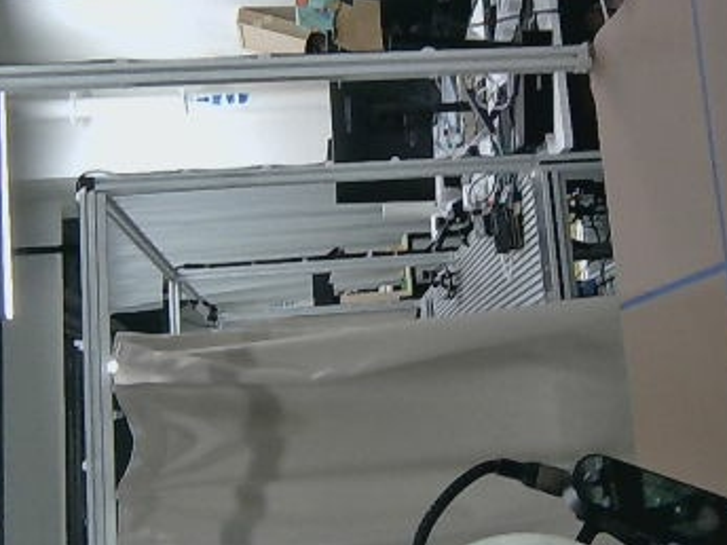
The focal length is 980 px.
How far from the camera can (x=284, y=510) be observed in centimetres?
195.5

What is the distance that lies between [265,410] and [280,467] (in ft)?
0.38

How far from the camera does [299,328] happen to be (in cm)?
208.9

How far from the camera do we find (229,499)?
1961 millimetres

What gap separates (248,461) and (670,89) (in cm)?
118.2

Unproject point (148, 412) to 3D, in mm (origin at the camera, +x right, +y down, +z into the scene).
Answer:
(-421, 278, 1986)

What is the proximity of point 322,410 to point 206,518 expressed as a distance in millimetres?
304

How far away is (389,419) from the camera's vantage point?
1972mm

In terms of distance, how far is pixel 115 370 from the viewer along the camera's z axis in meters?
1.98

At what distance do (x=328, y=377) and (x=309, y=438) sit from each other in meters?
0.13

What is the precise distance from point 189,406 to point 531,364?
69.0 centimetres

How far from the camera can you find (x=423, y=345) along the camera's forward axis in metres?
1.97

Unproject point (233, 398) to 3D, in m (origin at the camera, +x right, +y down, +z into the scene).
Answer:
(-0.256, 0.250, 1.979)

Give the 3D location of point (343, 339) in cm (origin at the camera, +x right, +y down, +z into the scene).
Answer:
(-3.9, 13.3, 197.2)

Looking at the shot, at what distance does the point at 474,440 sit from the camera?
77.49 inches

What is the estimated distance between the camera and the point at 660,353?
1266 millimetres

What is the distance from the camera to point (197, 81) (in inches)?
57.39
